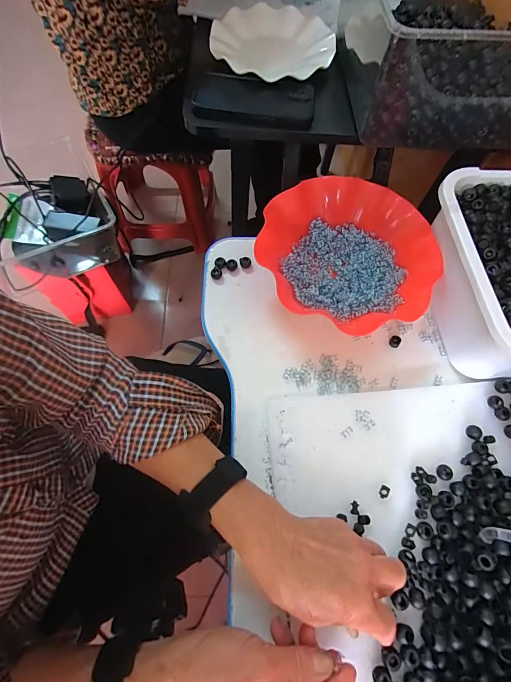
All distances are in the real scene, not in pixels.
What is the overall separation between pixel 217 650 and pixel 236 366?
0.825ft

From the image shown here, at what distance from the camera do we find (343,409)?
0.403 m

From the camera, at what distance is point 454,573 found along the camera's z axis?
13.26 inches

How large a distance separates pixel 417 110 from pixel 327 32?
24.3 cm

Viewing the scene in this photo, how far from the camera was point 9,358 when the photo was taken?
0.253 meters

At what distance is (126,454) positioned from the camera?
32.0 cm

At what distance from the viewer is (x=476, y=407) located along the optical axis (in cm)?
40.9

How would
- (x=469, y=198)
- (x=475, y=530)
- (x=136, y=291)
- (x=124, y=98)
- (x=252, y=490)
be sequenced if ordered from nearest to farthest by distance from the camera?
1. (x=252, y=490)
2. (x=475, y=530)
3. (x=469, y=198)
4. (x=124, y=98)
5. (x=136, y=291)

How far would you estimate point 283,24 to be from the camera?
20.47 inches

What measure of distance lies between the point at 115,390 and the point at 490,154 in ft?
1.925

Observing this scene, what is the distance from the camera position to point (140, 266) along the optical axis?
4.118 ft

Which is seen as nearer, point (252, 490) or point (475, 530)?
point (252, 490)

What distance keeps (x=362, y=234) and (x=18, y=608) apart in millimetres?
584

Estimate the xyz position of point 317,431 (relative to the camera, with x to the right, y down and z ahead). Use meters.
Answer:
(0.070, 0.100, 0.395)

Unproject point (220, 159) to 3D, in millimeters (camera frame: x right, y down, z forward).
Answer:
(-122, -647, 1175)

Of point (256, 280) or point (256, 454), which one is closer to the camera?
point (256, 454)

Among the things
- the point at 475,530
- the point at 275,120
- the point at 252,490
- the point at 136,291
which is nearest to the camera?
the point at 252,490

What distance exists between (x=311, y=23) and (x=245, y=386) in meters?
0.577

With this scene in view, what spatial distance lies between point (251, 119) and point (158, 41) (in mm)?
423

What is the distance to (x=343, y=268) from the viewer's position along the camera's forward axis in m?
0.475

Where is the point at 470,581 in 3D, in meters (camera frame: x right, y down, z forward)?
(0.195, 0.216, 0.328)

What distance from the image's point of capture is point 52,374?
0.893 ft
